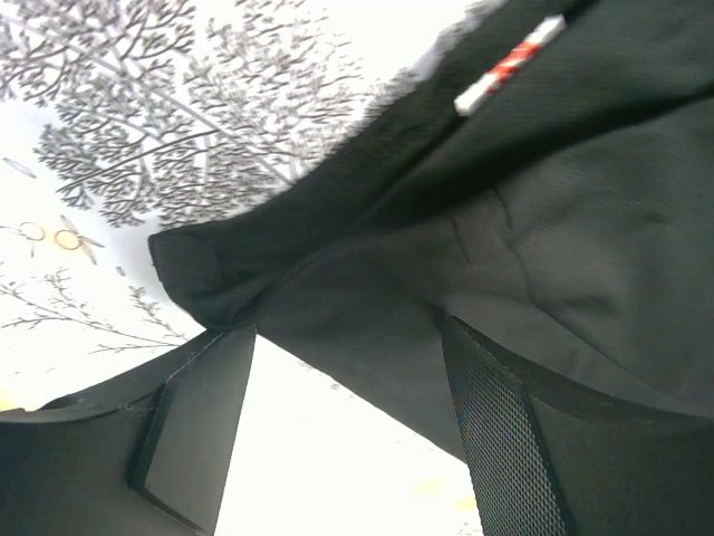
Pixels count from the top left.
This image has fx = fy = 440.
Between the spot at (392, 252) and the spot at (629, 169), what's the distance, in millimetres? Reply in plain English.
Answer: Roughly 79 mm in a straight line.
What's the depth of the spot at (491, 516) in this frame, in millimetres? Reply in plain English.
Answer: Maybe 97 mm.
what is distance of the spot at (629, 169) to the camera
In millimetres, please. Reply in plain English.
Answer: Around 135 mm.
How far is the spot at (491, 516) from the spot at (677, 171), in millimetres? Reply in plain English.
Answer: About 121 mm, straight-line.
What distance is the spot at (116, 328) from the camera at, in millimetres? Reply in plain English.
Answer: The depth is 150 mm.
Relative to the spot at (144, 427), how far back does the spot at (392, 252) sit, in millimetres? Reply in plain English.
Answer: 70 mm, approximately.
